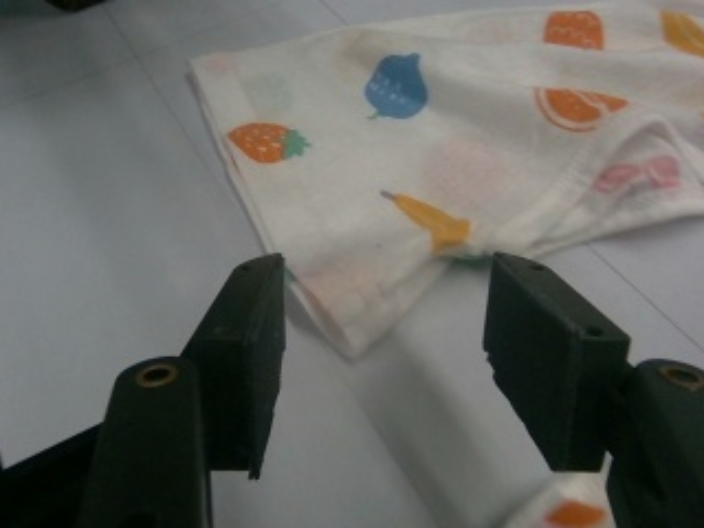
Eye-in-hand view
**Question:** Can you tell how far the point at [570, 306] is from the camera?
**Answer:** It's roughly 74 mm from the lens.

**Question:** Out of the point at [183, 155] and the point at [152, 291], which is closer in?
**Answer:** The point at [152, 291], by the look of it.

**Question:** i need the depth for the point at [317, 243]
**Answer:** Its depth is about 161 mm.

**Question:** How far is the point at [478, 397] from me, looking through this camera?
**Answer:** That's 135 mm.

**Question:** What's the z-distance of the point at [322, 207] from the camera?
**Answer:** Somewhere near 169 mm.

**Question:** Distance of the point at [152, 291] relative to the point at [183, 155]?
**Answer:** approx 59 mm

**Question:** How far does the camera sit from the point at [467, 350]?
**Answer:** That's 142 mm.

